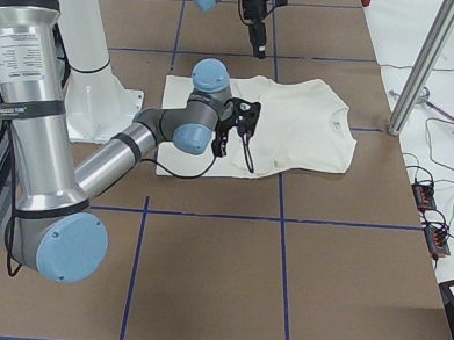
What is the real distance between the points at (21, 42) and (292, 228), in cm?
84.9
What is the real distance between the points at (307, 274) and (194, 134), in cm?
50.4
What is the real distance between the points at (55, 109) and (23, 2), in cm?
14.2
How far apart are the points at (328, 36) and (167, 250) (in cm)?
122.1
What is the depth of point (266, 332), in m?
1.046
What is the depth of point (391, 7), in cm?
211.8
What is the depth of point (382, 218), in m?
1.242
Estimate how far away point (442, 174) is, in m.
1.483
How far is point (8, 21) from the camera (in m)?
0.582
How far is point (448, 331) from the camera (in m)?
1.052
